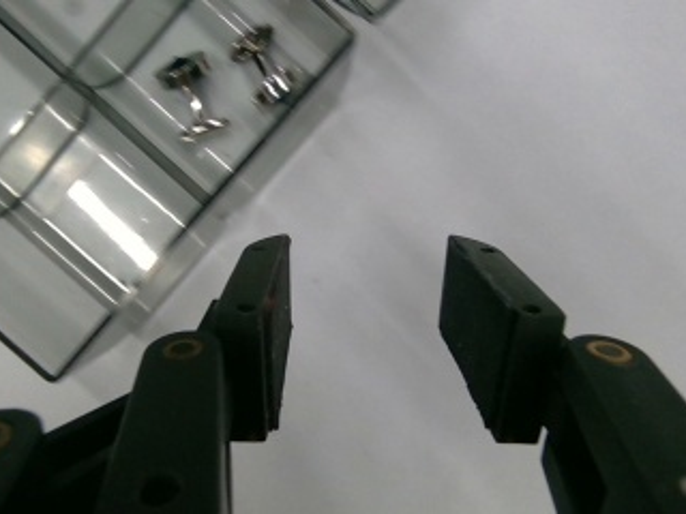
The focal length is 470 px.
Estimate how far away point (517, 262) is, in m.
0.163
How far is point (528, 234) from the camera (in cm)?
16.2
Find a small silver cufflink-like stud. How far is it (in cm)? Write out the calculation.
Position in the image: (249, 48)
Opposite edges: (247, 33), (281, 102)
Size in pixels = sqrt((281 - 247)**2 + (102 - 33)**2) = 77 px
Physical size ~ 2.5 cm
Depth = focal length * physical size / size in pixels = 470 * 2.5 / 77 = 15.3 cm
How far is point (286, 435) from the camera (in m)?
0.169
